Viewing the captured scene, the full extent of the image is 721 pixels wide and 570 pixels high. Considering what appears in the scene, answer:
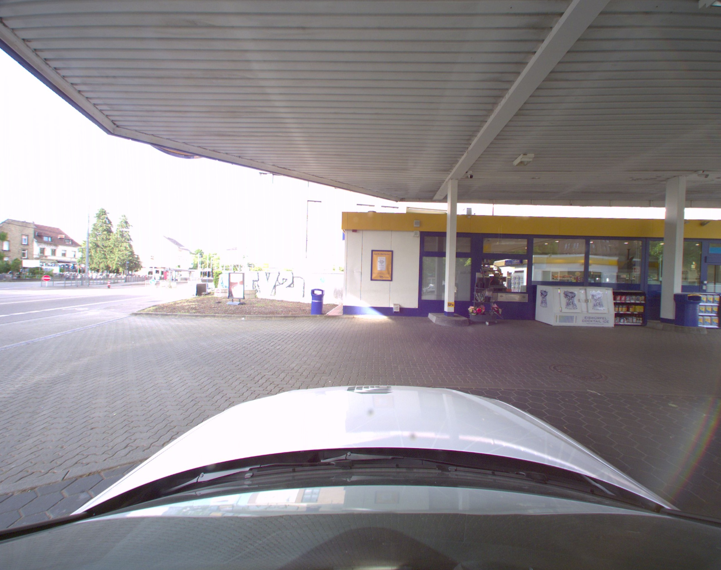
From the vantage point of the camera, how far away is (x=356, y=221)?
9281 mm

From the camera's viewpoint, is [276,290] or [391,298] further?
[276,290]

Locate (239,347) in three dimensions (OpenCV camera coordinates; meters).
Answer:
(-2.72, 1.37, 5.84)

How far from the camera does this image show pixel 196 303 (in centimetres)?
1355

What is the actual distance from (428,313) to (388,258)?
2.34 metres

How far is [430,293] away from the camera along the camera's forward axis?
9375 mm

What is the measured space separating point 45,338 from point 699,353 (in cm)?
1566

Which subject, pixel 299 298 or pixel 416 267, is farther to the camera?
pixel 299 298

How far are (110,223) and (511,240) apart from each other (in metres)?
87.7

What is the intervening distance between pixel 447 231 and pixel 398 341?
420 centimetres

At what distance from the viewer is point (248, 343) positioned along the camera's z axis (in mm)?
6237

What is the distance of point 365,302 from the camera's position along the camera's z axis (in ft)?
30.9

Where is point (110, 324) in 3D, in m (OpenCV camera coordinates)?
(-8.84, 1.39, 9.35)

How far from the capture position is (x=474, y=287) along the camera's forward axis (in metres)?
9.19

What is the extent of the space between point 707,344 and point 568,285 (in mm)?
3180

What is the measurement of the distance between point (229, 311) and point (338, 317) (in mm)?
4485

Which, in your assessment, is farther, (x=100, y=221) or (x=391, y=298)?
(x=100, y=221)

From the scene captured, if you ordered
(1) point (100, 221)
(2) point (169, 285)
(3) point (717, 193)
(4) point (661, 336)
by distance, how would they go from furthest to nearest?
(1) point (100, 221), (2) point (169, 285), (3) point (717, 193), (4) point (661, 336)

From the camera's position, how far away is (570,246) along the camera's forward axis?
11.6 meters

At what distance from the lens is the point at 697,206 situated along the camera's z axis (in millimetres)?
10462

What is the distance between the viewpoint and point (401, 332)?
7095mm

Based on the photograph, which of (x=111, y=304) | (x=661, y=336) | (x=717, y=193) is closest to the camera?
(x=661, y=336)

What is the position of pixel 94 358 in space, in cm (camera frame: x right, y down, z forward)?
(-535, 145, 533)
